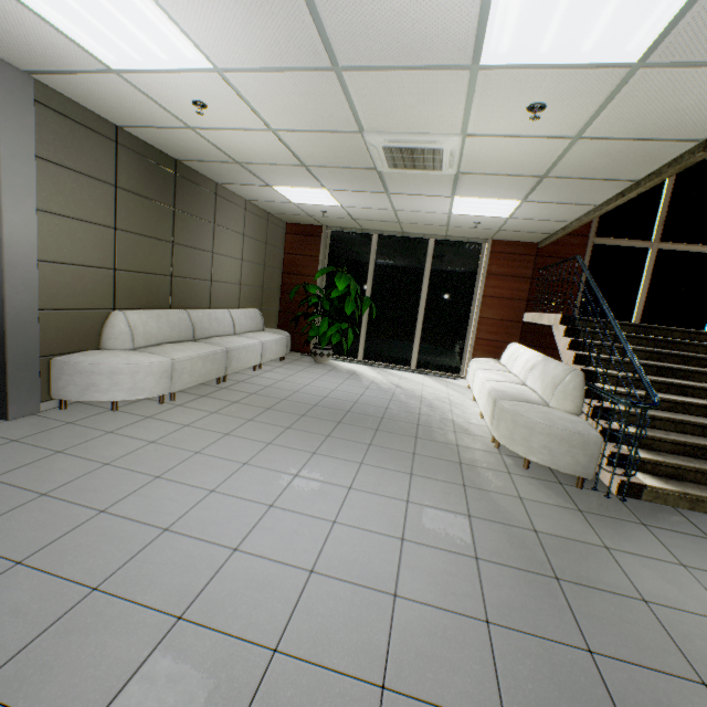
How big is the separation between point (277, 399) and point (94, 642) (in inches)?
148

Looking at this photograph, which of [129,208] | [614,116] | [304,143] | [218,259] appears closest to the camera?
[614,116]

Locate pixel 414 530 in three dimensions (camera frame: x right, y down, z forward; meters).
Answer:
(0.45, 1.30, 2.59)

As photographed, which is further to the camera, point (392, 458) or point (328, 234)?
point (328, 234)

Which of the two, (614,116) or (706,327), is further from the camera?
(706,327)

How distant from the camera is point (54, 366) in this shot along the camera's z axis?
12.6 ft

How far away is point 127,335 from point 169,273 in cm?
131

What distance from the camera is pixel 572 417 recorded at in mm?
3834

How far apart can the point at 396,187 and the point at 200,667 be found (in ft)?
17.9

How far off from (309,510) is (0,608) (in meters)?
1.67

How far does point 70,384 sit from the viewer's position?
387 centimetres

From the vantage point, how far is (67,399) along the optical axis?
3908mm

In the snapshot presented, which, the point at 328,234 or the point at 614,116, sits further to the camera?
the point at 328,234

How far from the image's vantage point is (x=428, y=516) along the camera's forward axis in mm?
2791

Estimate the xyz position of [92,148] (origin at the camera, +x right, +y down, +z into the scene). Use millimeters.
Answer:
(-2932, -2300, 3967)

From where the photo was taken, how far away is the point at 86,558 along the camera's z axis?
200cm

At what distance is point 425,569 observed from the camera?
223 cm

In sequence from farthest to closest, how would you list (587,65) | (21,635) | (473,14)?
(587,65), (473,14), (21,635)

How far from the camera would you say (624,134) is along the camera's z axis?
10.1 ft

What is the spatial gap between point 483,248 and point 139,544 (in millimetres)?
8327

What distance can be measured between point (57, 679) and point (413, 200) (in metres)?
6.18

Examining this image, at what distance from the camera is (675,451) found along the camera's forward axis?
3883mm

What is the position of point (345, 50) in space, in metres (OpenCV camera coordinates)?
(-0.06, -2.09, 2.44)
